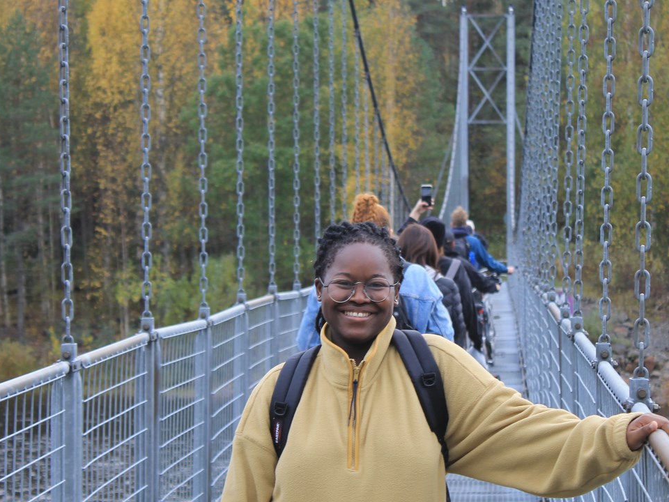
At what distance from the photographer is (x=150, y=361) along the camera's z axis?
11.2ft

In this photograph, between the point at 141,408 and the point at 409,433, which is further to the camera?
the point at 141,408

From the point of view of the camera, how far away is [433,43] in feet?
156

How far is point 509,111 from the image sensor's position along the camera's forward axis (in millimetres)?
28888

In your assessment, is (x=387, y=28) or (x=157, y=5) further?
(x=387, y=28)

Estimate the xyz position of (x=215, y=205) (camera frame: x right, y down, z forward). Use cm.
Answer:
(-294, -113, 3069)

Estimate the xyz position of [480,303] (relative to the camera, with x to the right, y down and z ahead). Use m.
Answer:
(0.88, 0.32, 7.44)

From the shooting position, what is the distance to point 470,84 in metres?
48.3

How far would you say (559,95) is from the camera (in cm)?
504

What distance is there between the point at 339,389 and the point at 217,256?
31.0 meters

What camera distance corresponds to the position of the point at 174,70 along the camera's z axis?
2899 cm

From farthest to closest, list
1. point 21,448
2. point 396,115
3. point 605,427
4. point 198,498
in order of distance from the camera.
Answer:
1. point 396,115
2. point 198,498
3. point 21,448
4. point 605,427

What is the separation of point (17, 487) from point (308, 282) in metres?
27.6

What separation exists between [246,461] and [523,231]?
12166 millimetres

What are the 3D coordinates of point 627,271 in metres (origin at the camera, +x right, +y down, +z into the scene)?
(5.55, 0.39, 23.36)

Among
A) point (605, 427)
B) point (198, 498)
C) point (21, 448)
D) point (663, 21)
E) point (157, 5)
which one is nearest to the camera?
point (605, 427)

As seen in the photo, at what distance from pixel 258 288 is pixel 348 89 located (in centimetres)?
559

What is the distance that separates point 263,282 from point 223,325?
1012 inches

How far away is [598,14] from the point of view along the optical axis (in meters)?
24.4

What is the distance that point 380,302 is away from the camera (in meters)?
1.92

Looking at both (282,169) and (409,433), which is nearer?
(409,433)

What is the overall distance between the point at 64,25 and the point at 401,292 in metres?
1.10

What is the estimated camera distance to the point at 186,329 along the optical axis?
12.4 ft
